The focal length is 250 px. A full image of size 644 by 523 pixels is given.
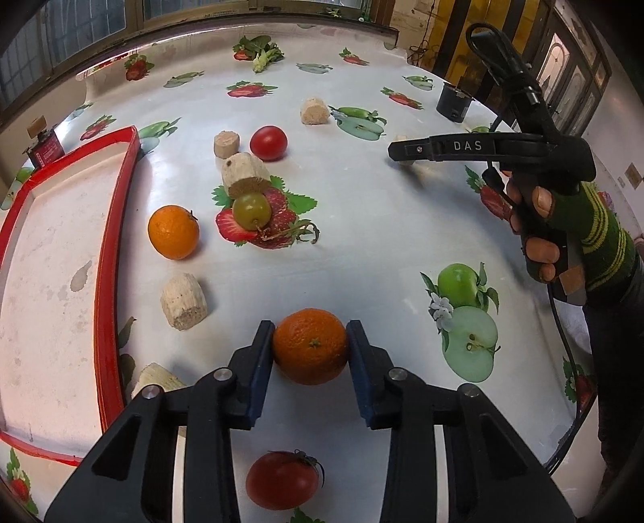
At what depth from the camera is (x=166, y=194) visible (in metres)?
0.179

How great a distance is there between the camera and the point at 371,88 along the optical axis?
0.359 meters

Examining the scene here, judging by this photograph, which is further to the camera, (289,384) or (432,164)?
(432,164)

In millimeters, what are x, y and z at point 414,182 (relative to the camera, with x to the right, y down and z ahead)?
(104, -80, 219)

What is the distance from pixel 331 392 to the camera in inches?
4.74

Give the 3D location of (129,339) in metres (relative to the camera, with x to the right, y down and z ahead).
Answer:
(-0.111, 0.047, 0.118)

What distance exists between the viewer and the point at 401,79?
441 mm

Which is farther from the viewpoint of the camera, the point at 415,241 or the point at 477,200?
the point at 477,200

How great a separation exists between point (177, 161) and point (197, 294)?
0.158 m

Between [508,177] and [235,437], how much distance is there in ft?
1.489

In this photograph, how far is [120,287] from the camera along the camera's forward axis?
13.4 cm

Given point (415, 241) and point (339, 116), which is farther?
point (339, 116)

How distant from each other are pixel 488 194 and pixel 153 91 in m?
0.571

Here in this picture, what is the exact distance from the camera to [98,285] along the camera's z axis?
0.341 ft

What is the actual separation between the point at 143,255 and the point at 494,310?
10.66 inches

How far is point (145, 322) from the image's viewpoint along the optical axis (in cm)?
12.6

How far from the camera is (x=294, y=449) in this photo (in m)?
0.102

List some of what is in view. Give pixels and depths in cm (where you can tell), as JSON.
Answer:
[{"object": "red tray", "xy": [109, 258], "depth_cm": 12.1}, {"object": "green fruit", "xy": [252, 210], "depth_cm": 15.2}, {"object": "red tomato", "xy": [283, 480]}, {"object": "table", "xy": [362, 250], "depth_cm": 17.0}, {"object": "pale woody chunk", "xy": [184, 302], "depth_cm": 11.4}, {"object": "orange", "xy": [311, 346], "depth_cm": 9.8}]
